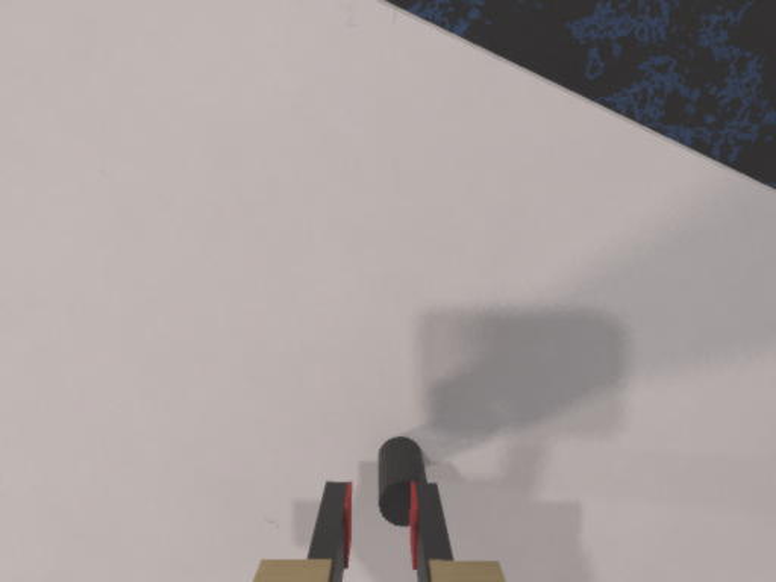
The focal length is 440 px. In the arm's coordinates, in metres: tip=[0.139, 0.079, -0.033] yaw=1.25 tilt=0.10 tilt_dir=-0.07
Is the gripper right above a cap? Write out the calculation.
Cap: pixel (397, 478)
Going straight down, the gripper lands at: (380, 497)
Offset right in the image ≈ 0.005 m
Offset up in the image ≈ 0.006 m
Image right, in the arm's axes = (cos(yaw), sin(yaw)) = (cos(1.25), sin(1.25)) = (0.315, 0.949)
Image up, in the arm's axes = (-sin(yaw), cos(yaw)) = (-0.949, 0.315)
Move = offset right × image right + offset up × image up = 0.005 × (0.315, 0.949) + 0.006 × (-0.949, 0.315) = (-0.004, 0.007) m
Goal = tip + move = (0.139, 0.079) + (-0.004, 0.007) = (0.135, 0.086) m
Distance to move = √((-0.004)² + 0.007²) = 0.008 m
Lined up (within 0.02 m)? 0.008 < 0.02, so yes
